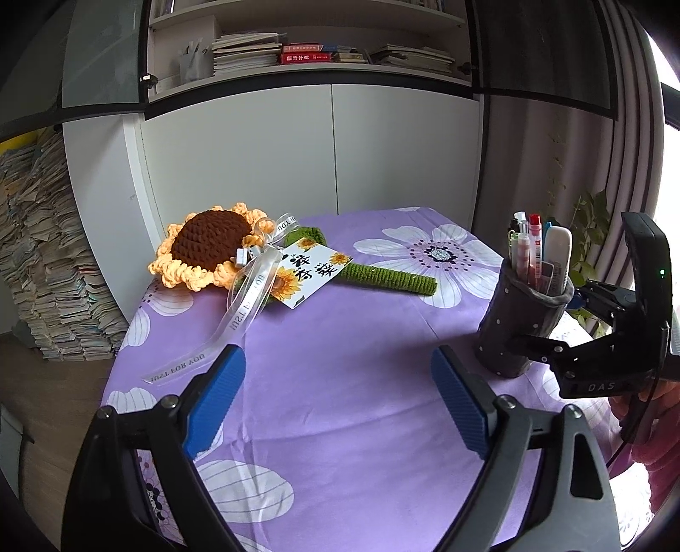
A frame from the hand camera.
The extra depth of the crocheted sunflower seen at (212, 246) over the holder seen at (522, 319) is 15.7 cm.
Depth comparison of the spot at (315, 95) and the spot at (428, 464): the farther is the spot at (315, 95).
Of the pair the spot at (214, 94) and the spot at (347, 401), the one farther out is the spot at (214, 94).
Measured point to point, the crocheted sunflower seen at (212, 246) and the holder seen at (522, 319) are 35.8 cm apart.
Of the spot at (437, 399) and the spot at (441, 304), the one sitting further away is the spot at (441, 304).
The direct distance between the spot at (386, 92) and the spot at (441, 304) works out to 61.5 cm.
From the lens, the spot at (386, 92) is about 58.1 cm away.
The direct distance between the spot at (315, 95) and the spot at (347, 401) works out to 66.9 cm.
